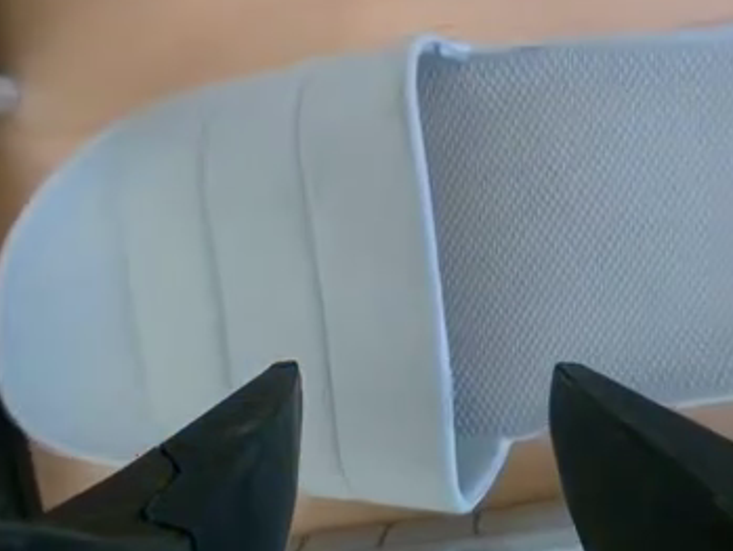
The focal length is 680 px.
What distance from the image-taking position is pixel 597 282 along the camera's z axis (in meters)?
0.174

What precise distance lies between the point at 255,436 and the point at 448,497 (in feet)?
0.303

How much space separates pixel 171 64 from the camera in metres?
0.195

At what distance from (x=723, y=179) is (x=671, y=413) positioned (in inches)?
4.32

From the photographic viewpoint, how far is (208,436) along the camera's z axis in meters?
0.075

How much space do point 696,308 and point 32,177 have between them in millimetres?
194

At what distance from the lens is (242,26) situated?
0.190m

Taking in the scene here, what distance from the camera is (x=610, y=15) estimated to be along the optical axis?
0.582ft

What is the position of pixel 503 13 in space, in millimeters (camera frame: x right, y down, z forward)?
(36, -70, 181)

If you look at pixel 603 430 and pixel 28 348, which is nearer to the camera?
pixel 603 430

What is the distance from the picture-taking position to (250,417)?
0.263 ft

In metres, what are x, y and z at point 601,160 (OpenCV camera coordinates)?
(0.058, -0.028, 0.169)

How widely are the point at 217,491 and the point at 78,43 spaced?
0.578ft

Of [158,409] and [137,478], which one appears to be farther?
[158,409]

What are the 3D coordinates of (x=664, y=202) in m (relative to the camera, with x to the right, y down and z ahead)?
(0.074, -0.018, 0.170)

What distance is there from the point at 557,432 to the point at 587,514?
0.035ft

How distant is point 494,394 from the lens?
0.179 meters

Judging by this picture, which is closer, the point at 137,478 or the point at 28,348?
the point at 137,478

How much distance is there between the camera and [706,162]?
6.60 inches

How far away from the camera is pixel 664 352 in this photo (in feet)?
0.575
